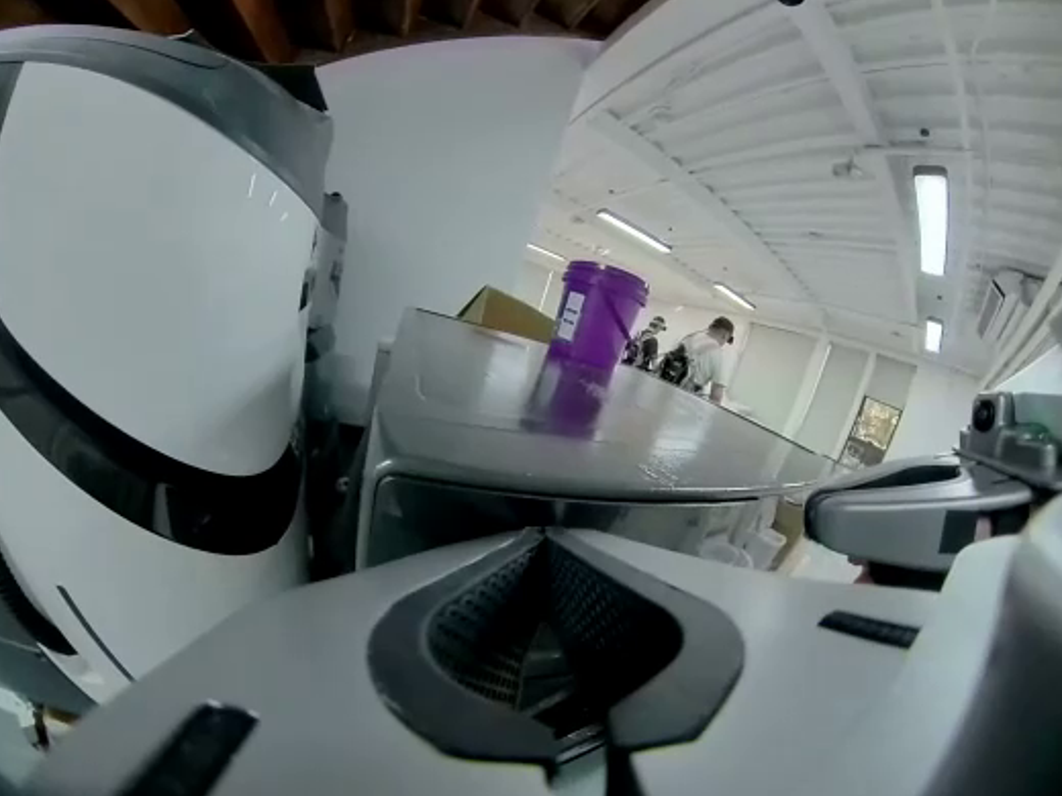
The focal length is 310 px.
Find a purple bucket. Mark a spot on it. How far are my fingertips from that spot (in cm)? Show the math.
Where the fingertips would meet: pixel (560, 511), depth ≈ 11.0 cm
Purple bucket: pixel (601, 307), depth ≈ 52.5 cm
Forward = object depth − fingertip depth = 52.5 − 11.0 = 41.5 cm
Right of the fingertips ≈ 10.0 cm
Down from the fingertips ≈ -16.5 cm
Distance = √(forward² + right² + down²) = √(41.5² + 10.0² + (-16.5)²) = 45.8 cm
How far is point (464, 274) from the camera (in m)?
1.505
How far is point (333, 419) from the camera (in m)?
1.355
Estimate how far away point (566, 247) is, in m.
5.815
